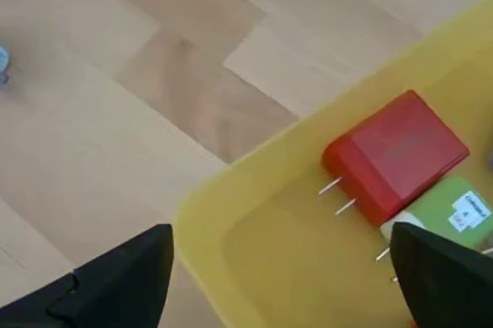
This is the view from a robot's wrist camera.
1. Teleop here, how wide is the red plug adapter at (386,161) so I can set the jaws?
Close to 5.9 cm.
2. distance from camera to the yellow plastic tray at (278,257)?
20.1 cm.
